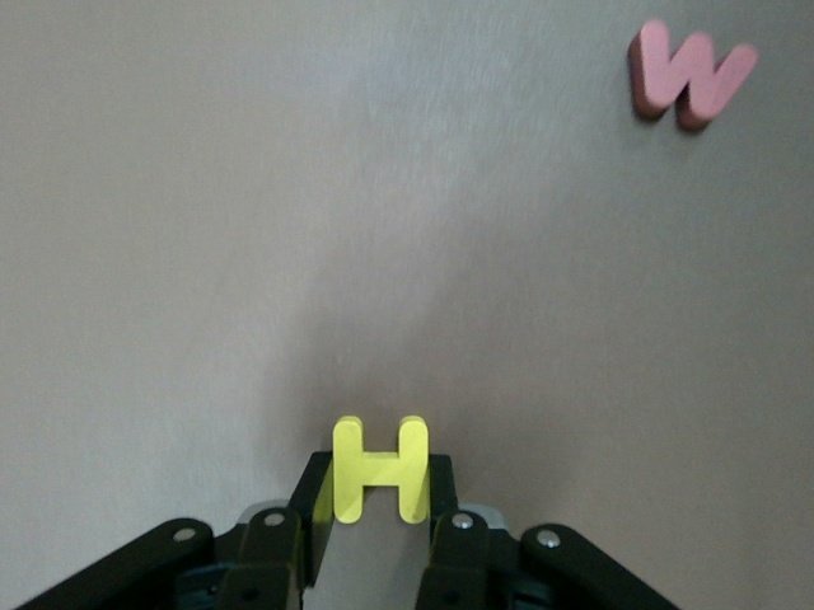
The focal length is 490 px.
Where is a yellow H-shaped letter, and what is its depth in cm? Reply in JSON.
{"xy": [360, 469], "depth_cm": 14.9}
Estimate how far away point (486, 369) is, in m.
0.16
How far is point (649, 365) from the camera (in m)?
0.16
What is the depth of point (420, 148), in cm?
15.5
